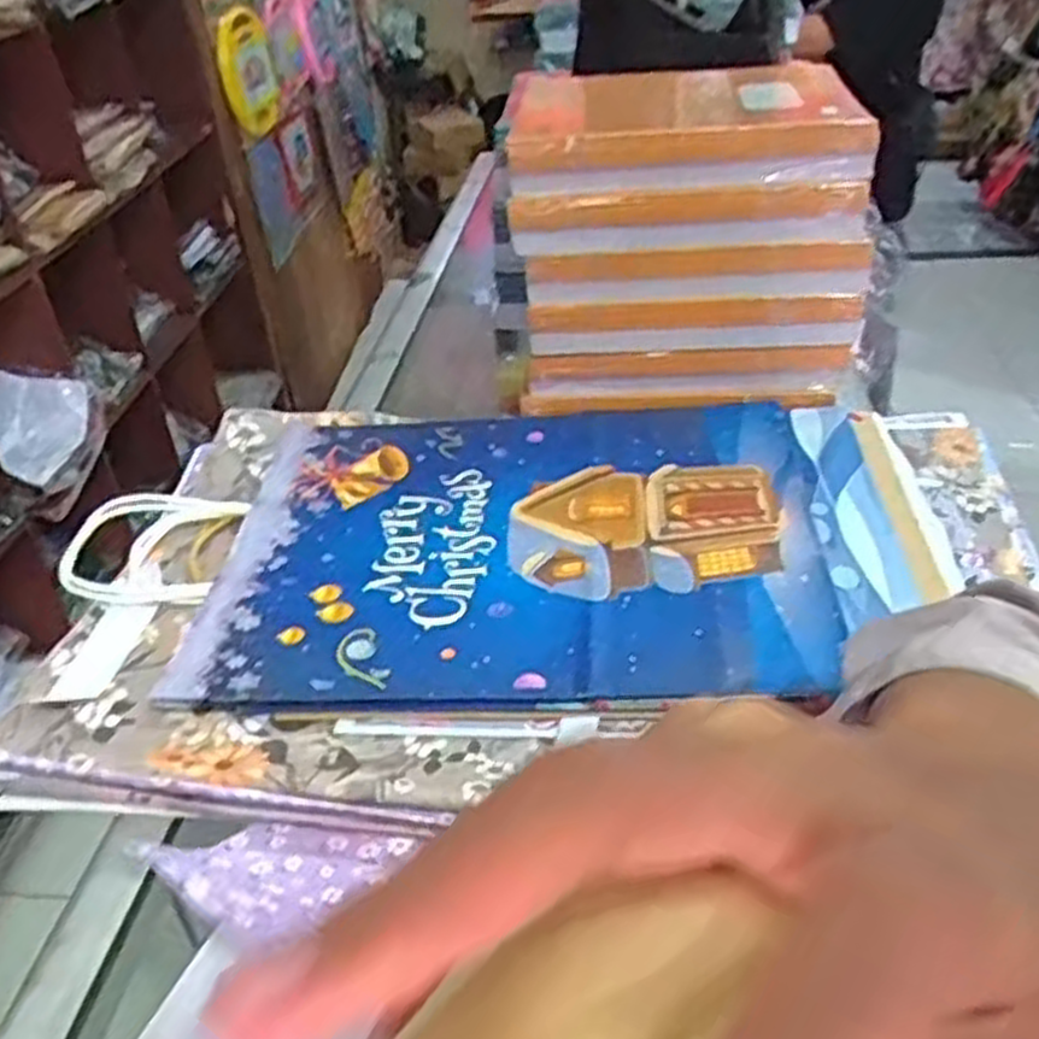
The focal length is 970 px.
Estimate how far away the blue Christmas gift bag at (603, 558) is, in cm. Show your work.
Edge pixels: (200, 611), (960, 574)
Physical size: about 43.6 cm
Apparent size = sqrt((960 - 200)^2 + (611 - 574)^2) = 761 px
Distance from the camera = focal length * physical size / apparent size = 970 * 43.6 / 761 = 55.6 cm
